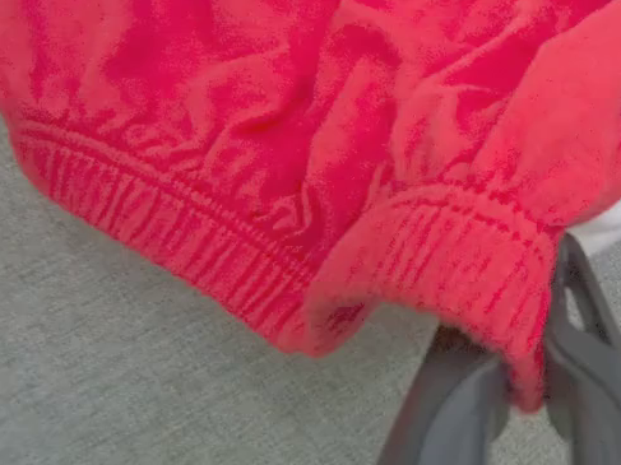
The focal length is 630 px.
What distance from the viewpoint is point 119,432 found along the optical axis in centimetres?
17.5

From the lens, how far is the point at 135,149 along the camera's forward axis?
0.557ft

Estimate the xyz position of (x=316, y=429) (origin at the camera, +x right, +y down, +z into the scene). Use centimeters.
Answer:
(0.2, 5.2, 17.4)

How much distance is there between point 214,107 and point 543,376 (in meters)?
0.123

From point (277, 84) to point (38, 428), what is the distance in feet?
0.339

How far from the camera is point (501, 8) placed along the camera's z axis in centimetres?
20.0

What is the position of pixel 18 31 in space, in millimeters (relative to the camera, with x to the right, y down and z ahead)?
(-70, -50, 178)

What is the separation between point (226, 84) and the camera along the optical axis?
179 millimetres

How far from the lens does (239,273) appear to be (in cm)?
16.7

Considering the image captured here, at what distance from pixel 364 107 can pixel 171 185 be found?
0.052m

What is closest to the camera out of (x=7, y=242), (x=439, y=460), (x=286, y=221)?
(x=439, y=460)

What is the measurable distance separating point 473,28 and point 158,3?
0.092 m

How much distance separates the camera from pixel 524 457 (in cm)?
17.3

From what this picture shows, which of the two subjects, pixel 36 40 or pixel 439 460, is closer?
pixel 439 460

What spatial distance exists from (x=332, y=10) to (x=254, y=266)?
84mm

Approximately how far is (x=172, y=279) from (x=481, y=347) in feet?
0.394

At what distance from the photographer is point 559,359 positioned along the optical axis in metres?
0.074

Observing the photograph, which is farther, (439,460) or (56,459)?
(56,459)

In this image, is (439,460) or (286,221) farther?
(286,221)

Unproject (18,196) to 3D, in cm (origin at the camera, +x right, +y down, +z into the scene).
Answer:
(-7.3, -1.0, 19.1)

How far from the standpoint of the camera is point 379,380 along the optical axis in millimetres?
178

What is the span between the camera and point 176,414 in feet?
0.576

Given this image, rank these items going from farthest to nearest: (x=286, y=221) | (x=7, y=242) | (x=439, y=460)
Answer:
(x=7, y=242)
(x=286, y=221)
(x=439, y=460)
